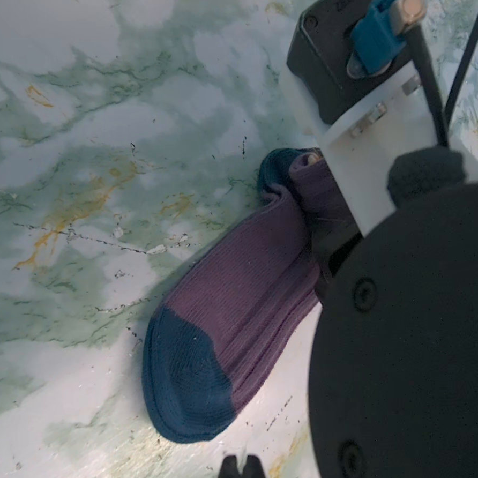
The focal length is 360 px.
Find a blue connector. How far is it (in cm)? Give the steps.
Position in the image: (379, 46)
Edges: (362, 18), (403, 46)
Size in pixels = √((403 - 362)² + (46 - 18)²) = 50 px
True size ≈ 1.4 cm
Depth = focal length × true size / size in pixels = 360 × 1.4 / 50 = 10.1 cm
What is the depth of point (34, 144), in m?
0.167
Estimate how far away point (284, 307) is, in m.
0.232
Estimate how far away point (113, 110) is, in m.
0.189
